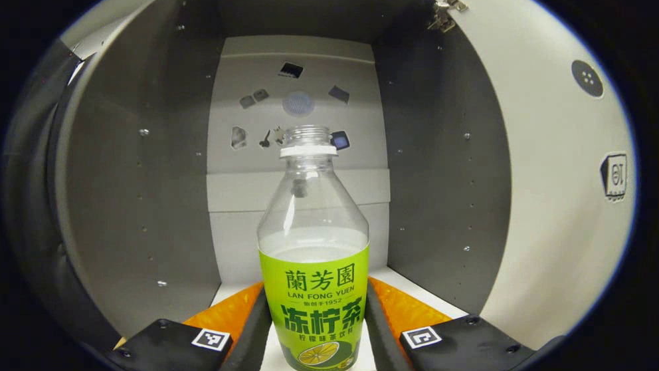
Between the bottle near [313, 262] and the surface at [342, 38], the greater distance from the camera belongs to the surface at [342, 38].
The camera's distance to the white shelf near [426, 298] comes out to 269 millimetres.
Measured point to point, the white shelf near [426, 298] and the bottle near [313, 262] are 294 millimetres apart.
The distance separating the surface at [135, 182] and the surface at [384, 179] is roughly 384 millimetres.
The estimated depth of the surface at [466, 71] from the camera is 191 millimetres.
